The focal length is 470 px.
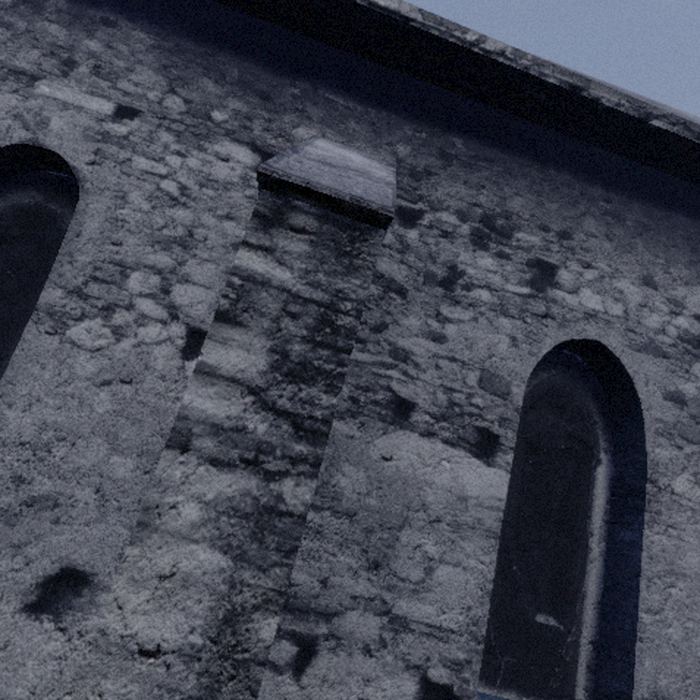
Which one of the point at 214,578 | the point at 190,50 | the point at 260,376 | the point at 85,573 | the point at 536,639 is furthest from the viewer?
the point at 190,50

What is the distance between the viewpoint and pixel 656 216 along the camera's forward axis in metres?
4.06

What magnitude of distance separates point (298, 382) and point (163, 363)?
150cm

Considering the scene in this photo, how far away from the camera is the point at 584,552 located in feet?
12.0

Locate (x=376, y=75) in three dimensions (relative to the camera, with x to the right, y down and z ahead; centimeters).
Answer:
(23, -237, 398)

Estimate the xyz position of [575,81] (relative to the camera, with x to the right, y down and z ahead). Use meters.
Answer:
(1.77, -2.10, 3.55)

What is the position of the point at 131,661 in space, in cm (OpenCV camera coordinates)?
(-76, 109, 171)

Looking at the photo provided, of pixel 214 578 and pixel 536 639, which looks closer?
pixel 214 578

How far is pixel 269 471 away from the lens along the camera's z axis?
1.94 metres

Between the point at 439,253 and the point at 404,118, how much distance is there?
1252 millimetres

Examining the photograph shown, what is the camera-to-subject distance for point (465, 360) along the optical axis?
137 inches

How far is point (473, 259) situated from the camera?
3.69 m

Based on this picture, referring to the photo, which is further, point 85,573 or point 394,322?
point 394,322

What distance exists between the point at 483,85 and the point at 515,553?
379 centimetres

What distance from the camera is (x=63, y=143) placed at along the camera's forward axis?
3431 mm

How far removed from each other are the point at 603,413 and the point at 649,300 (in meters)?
1.03

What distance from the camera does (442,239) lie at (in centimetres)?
369

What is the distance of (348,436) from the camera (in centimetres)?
322

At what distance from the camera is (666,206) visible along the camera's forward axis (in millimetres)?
4103

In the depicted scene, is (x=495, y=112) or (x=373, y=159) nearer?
(x=373, y=159)

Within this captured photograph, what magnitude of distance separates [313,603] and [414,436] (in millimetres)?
1223

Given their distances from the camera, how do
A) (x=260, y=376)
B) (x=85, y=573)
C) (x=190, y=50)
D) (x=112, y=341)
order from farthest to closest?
(x=190, y=50), (x=112, y=341), (x=85, y=573), (x=260, y=376)

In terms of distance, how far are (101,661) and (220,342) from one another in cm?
121
